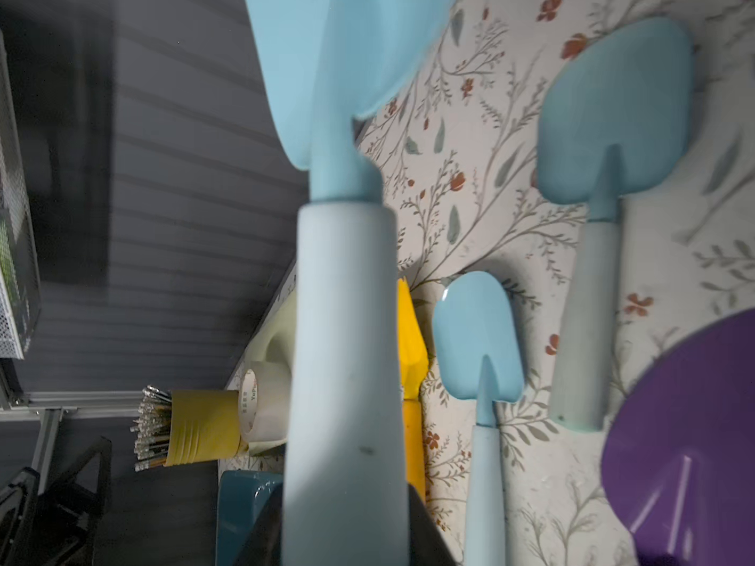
Operator: An arm moving in from the image's left side grabs the first object it reaches horizontally. Which is it, the pale handle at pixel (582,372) or the purple shovel at pixel (728,461)?
Robot: the pale handle
Operator: Hit the pale handle sideways toward the farthest side edge of the frame. Which way is that, left or right?
Robot: left
Operator: Taking the top-left corner as the origin, which would have the minimum y pixel coordinate, the purple shovel at pixel (728,461) or the light blue shovel at pixel (472,323)?
Robot: the light blue shovel
Operator: Pushing the purple shovel at pixel (728,461) away from the light blue shovel at pixel (472,323): right or left, camera view?
Robot: right
Operator: In the OpenGL convention, where the camera looks down the negative z axis, which object has a z value nearer to zero, the light blue shovel at pixel (472,323) or the purple shovel at pixel (728,461)?
Robot: the purple shovel
Operator: Someone ordered these by distance from the lens, farthest first: the purple shovel at pixel (728,461), then the light blue shovel at pixel (472,323). Is that wrong or correct?
Robot: wrong
